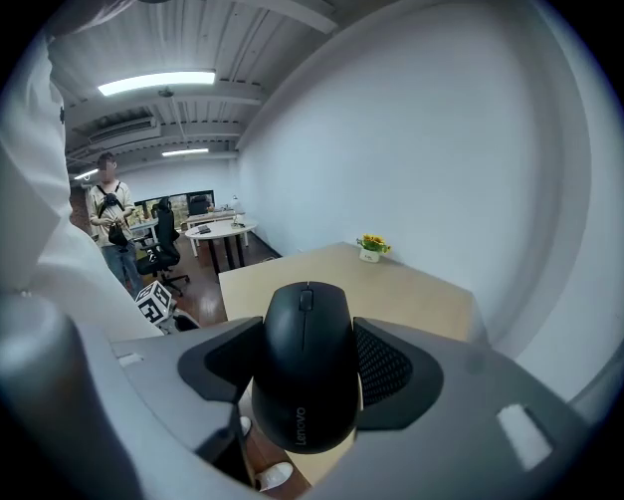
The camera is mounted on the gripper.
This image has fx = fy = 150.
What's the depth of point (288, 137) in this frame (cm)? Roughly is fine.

169

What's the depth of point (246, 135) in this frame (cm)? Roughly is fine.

305

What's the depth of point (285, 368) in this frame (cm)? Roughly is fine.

8

